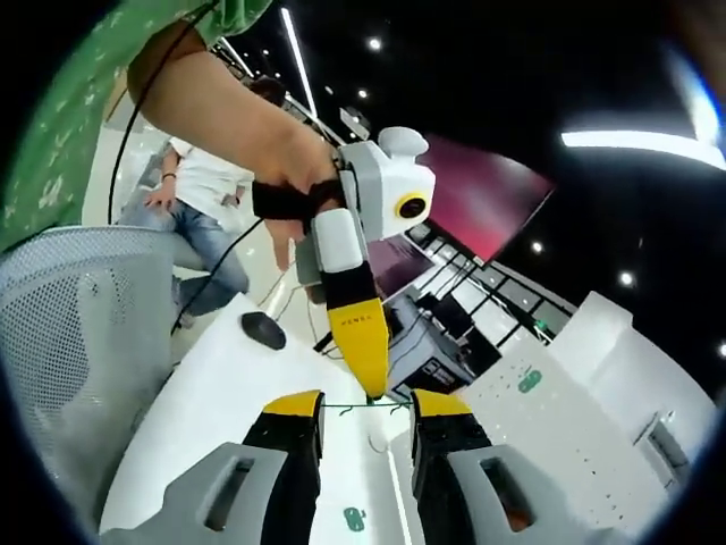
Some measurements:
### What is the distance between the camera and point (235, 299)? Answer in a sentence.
The z-distance from the camera to point (235, 299) is 0.44 meters.

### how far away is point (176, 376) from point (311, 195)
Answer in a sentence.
The distance from point (311, 195) to point (176, 376) is 0.28 meters.

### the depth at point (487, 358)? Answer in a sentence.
Point (487, 358) appears at a camera distance of 3.20 meters.

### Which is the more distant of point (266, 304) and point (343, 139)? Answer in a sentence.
Measured from the camera, the farther of point (266, 304) and point (343, 139) is point (343, 139).

